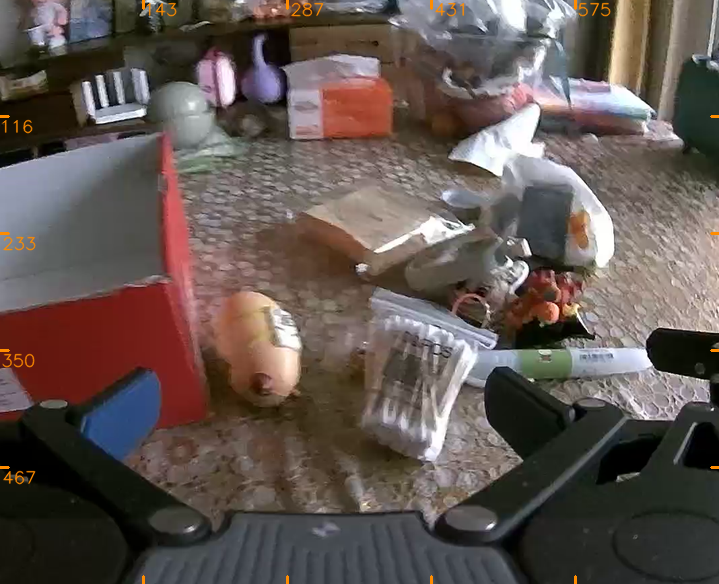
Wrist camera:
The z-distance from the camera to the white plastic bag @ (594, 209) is 397mm.
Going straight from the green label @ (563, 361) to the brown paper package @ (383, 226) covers 181mm.
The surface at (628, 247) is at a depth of 432mm.
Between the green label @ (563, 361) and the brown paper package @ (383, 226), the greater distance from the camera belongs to the brown paper package.
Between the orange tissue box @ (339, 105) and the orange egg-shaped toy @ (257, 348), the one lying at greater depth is the orange tissue box.
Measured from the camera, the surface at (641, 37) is 1428mm away.
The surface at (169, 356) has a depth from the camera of 247mm.
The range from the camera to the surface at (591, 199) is 397mm.
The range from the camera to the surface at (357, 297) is 380mm.
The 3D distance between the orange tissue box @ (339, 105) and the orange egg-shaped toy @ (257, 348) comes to 418mm.
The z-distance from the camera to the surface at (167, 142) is 358mm.
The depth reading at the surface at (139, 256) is 413mm.
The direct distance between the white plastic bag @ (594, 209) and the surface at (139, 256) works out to 398mm.
